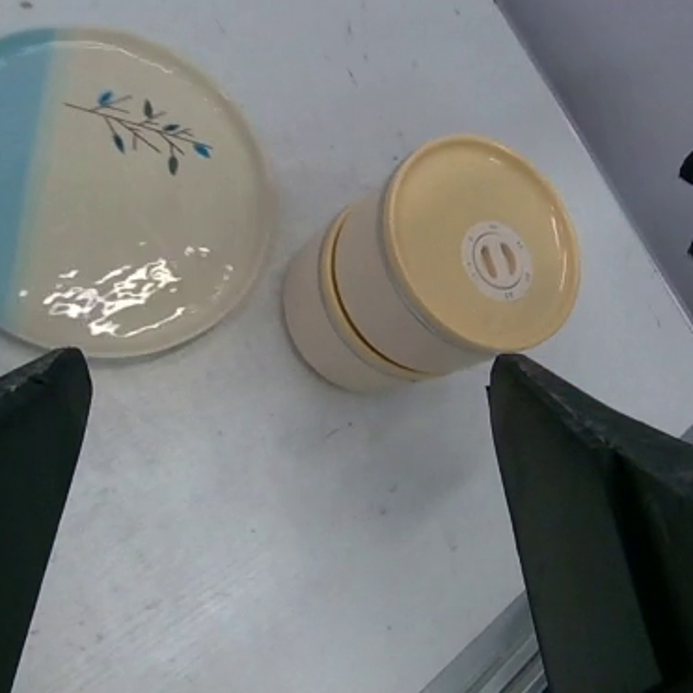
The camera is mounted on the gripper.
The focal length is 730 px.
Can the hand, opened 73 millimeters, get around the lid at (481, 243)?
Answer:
no
